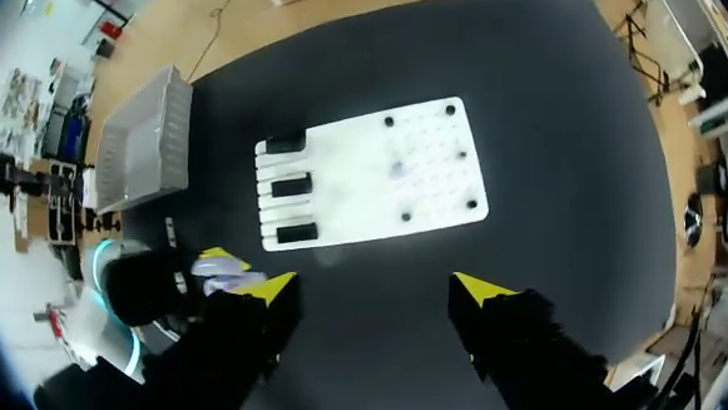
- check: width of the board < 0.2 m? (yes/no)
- yes
